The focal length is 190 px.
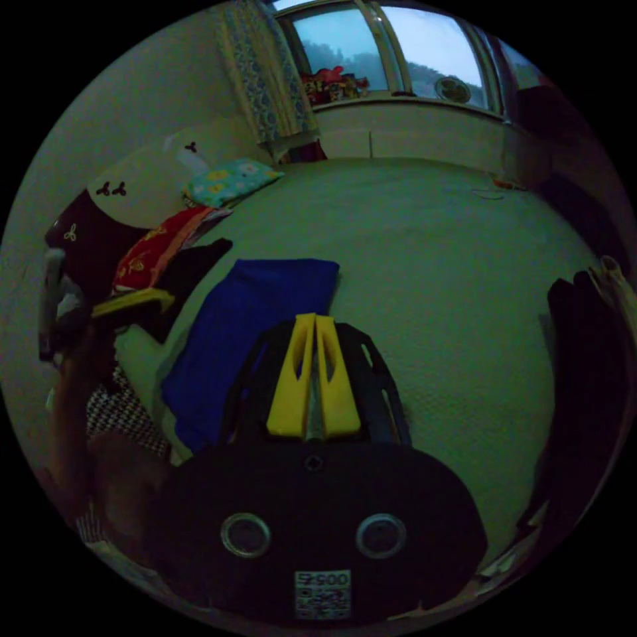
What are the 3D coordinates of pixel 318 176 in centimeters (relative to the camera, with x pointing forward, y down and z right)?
(111.3, -107.0, -0.9)

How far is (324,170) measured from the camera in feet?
3.991

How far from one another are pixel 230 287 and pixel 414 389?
474 millimetres

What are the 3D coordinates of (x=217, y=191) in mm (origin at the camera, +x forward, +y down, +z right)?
(1055, -976, -760)

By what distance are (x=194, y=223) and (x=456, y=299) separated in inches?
52.89

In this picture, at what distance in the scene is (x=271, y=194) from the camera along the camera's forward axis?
1.070 metres

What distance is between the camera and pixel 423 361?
10.31 inches

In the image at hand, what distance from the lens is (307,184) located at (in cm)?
100.1

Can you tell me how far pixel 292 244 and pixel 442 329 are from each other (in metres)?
0.480

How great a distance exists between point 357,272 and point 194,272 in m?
0.602

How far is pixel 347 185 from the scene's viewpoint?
83.5 cm

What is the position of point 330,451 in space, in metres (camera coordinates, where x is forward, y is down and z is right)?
(0.049, 0.039, 0.003)

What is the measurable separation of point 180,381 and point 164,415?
0.117 meters

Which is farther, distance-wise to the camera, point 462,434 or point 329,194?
point 329,194

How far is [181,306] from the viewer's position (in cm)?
52.1

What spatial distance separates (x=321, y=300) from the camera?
1.225 feet

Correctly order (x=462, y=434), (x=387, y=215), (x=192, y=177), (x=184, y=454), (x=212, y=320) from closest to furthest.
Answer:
(x=462, y=434), (x=184, y=454), (x=212, y=320), (x=387, y=215), (x=192, y=177)

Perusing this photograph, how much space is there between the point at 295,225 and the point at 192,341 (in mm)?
525

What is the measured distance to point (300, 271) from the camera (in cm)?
43.4

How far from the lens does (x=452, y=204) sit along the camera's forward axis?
54.5cm

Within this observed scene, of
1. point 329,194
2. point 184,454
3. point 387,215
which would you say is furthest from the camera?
point 329,194

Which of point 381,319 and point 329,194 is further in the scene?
point 329,194

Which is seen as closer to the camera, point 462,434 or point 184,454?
point 462,434
